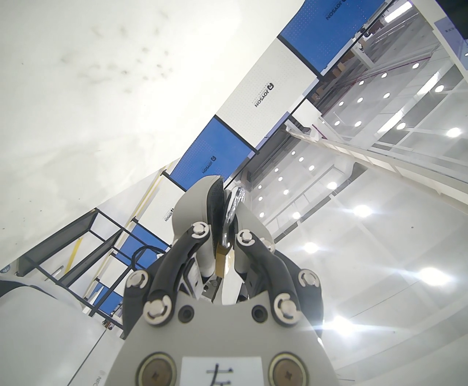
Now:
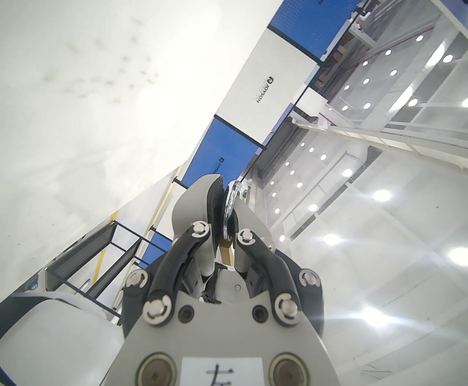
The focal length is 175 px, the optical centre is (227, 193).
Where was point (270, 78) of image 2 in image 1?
[271, 84]
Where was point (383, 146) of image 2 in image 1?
[368, 164]
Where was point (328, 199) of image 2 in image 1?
[311, 209]
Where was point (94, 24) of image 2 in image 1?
[122, 10]
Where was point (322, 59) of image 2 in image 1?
[322, 73]
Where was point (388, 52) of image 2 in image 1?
[384, 75]
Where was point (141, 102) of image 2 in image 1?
[151, 94]
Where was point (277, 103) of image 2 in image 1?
[274, 110]
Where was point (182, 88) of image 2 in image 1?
[191, 85]
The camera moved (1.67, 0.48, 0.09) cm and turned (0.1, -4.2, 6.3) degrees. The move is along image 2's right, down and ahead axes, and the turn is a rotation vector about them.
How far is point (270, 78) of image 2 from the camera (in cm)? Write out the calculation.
Match in image 1: (271, 84)
Lens distortion: small
Corrected for the turn = (271, 84) rotated by (-0.1, 4.2, -6.3) degrees = (272, 77)
Parallax in x = 272 - 270 = 2 px, too small to triangulate
Depth by eye ≈ 261.5 cm
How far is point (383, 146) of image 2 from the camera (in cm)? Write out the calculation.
Match in image 1: (368, 164)
Lens distortion: too large to triangulate
Depth by eye ≈ 783.2 cm
